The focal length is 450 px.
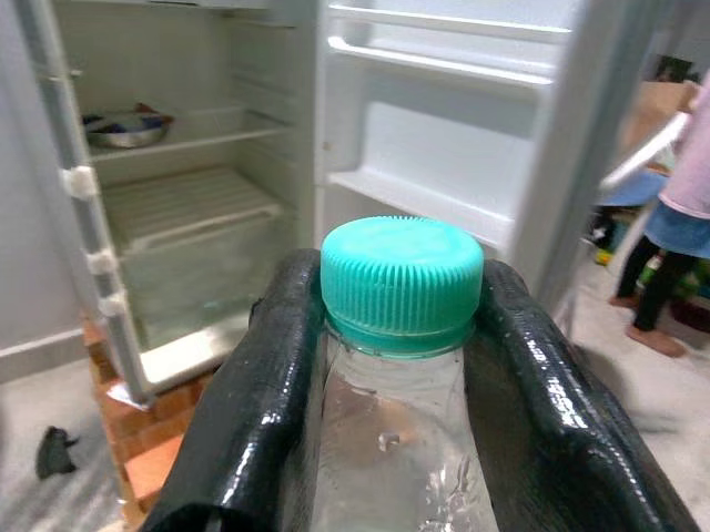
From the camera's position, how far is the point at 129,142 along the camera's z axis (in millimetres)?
675

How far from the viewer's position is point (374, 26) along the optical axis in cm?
57.6

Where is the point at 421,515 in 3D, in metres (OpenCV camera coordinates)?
(0.014, 0.056, 0.098)

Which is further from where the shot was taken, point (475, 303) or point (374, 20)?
point (374, 20)

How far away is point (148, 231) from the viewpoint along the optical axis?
0.800 m

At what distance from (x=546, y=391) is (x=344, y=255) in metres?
0.037

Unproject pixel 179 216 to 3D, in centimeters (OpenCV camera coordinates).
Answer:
(-34.1, -9.0, 84.7)

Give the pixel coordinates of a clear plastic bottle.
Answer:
[398, 444]

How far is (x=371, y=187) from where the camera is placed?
0.700 metres

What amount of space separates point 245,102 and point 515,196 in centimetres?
61.9

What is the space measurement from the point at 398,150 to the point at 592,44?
322 millimetres

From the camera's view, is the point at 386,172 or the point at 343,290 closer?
the point at 343,290

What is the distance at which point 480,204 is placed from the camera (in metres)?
0.615

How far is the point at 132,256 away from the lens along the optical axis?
766 millimetres

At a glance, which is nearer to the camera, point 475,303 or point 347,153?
point 475,303

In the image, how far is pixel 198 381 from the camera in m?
0.888

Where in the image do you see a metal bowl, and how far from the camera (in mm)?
[127,129], 681 mm

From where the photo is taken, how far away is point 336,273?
0.077 m
